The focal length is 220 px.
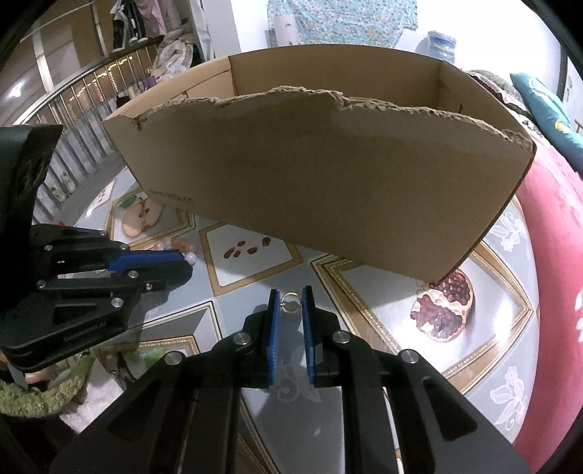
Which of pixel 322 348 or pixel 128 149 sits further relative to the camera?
pixel 128 149

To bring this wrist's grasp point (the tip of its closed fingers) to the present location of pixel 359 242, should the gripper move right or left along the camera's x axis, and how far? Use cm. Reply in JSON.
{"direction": "right", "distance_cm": 4.2}

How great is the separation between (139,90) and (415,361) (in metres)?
2.023

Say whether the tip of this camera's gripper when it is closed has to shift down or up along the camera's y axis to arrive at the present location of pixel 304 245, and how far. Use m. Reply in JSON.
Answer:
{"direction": "up", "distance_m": 0.033}

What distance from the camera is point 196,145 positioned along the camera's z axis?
11.6cm

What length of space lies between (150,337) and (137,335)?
0.048ft

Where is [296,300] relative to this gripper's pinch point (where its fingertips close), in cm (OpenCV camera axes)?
(0.4, 0.1, 0.9)

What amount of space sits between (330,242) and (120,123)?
0.621ft

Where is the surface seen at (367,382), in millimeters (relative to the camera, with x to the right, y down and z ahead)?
(24, 43, 56)

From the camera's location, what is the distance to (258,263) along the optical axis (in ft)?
0.526

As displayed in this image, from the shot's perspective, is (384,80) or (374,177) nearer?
(374,177)

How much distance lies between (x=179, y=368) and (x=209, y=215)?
14.6cm

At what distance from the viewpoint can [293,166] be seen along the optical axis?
0.103 meters

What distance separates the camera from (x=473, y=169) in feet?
0.201

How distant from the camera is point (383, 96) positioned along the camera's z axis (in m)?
0.219

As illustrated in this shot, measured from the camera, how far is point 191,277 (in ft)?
0.523

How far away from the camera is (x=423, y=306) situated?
123 millimetres

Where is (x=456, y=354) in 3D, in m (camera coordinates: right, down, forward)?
(0.105, 0.072, 0.098)

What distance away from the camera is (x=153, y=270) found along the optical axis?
0.127 metres

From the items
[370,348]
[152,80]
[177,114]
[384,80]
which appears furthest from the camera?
[152,80]

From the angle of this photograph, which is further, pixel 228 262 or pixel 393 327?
pixel 228 262

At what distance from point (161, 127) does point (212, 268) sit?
108 mm

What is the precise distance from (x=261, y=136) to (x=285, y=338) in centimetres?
11.2

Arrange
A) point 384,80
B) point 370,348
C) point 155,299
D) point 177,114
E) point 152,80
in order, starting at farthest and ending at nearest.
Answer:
point 152,80, point 384,80, point 155,299, point 177,114, point 370,348

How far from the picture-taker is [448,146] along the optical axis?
61 mm

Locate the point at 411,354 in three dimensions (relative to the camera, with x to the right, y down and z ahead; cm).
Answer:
(4.5, 4.2, 6.6)

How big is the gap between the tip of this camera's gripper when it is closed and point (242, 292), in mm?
38
